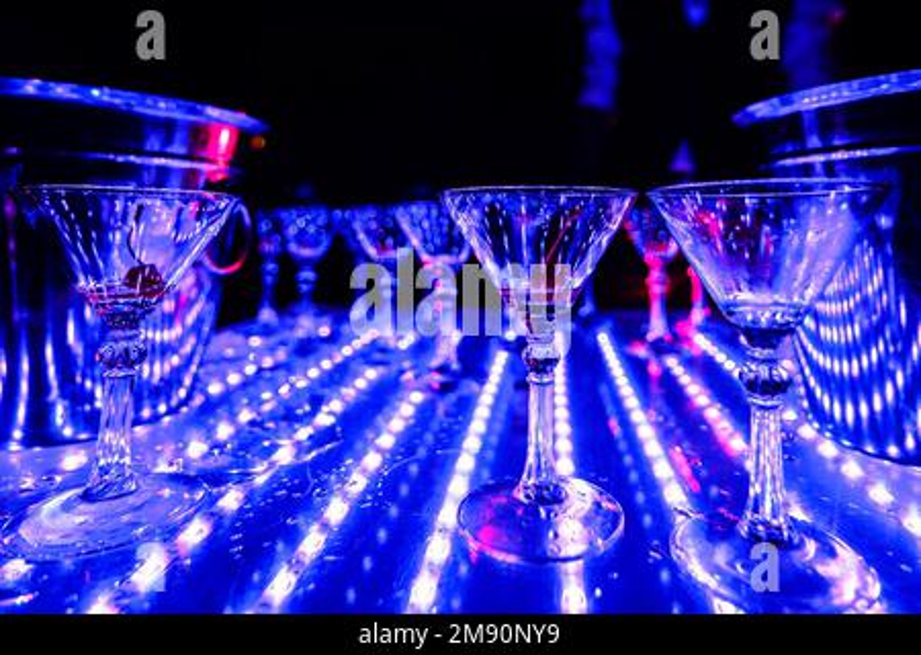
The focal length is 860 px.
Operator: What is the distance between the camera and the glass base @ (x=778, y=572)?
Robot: 12.4 inches
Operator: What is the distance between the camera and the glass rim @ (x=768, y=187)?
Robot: 12.9 inches
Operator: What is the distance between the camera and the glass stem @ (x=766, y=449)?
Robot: 13.4 inches
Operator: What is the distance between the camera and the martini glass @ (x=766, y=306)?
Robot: 13.0 inches
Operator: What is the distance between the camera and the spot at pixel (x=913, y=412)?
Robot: 15.2 inches
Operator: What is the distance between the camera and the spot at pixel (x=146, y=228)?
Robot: 14.1 inches
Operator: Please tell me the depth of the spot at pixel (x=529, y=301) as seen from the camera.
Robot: 14.5 inches
